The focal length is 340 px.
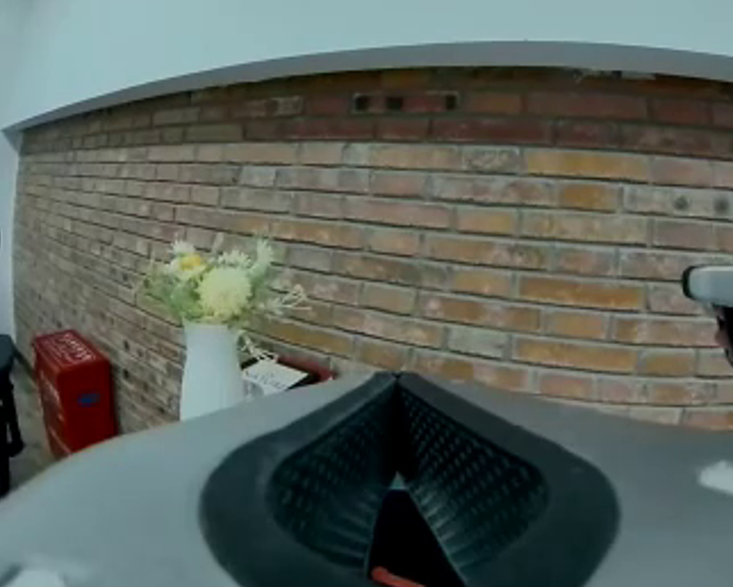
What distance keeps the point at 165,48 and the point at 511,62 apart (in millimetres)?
862

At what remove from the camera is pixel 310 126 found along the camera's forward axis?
71.4 centimetres

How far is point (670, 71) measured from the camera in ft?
1.244

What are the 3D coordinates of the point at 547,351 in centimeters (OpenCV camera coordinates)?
(33.3, 11.9, 60.5)

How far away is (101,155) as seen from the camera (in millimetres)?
1076

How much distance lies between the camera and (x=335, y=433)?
0.257 ft

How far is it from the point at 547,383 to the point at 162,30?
1263 mm

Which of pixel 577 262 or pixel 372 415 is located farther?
pixel 577 262

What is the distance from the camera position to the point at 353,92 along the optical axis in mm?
660

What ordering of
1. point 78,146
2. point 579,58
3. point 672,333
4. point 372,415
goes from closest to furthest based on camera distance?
point 372,415
point 579,58
point 672,333
point 78,146

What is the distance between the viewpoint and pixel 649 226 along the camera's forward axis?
49.5cm

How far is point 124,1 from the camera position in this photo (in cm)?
75.8

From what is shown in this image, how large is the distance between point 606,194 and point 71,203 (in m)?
1.852

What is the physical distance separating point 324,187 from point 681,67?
2.407 feet

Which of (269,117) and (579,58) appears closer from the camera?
(579,58)

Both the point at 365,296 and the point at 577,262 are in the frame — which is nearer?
the point at 577,262

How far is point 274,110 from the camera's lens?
744 mm

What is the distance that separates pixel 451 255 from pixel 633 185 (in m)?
0.367

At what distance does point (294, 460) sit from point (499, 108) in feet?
2.215

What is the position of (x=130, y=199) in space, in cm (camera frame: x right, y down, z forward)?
(-80.0, -28.2, 101.1)

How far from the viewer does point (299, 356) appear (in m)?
0.815

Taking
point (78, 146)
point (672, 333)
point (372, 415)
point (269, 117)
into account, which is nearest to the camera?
point (372, 415)

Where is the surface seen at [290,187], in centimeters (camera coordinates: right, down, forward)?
(-17.9, -24.0, 75.8)
